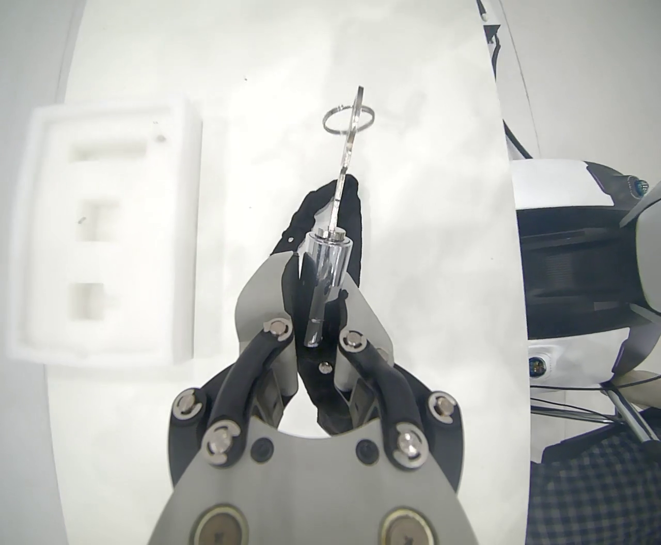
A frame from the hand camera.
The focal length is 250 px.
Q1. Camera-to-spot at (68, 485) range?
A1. 0.265 m

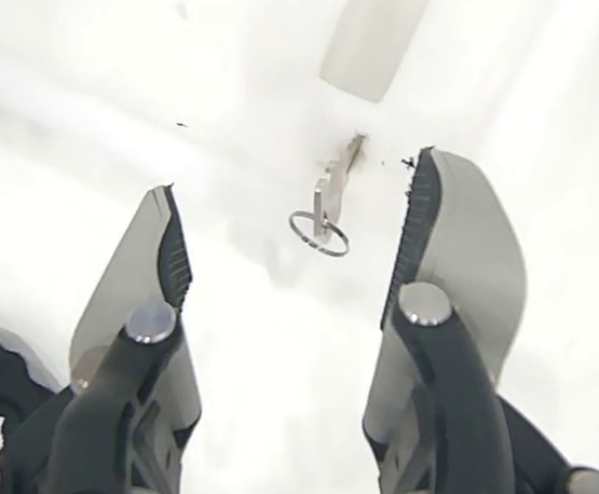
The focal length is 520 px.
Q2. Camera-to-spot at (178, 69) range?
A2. 0.169 m

